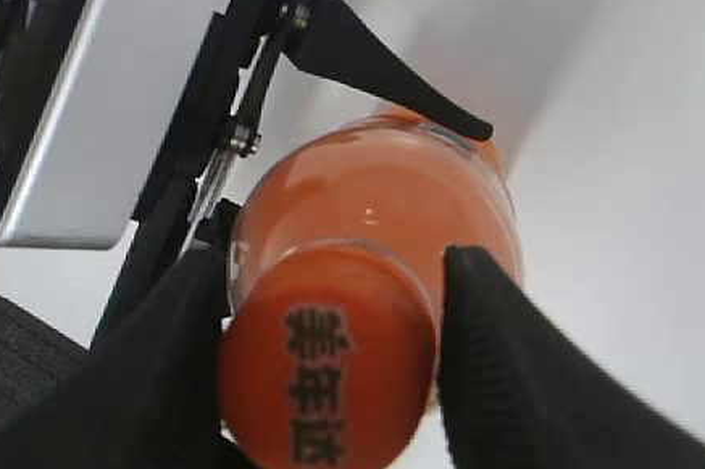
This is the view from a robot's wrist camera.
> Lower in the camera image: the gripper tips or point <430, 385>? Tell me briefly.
Point <430, 385> is lower in the camera image.
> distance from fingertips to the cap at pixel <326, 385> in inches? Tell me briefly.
It measures 0.8 in.
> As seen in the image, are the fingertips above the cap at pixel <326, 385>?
Yes.
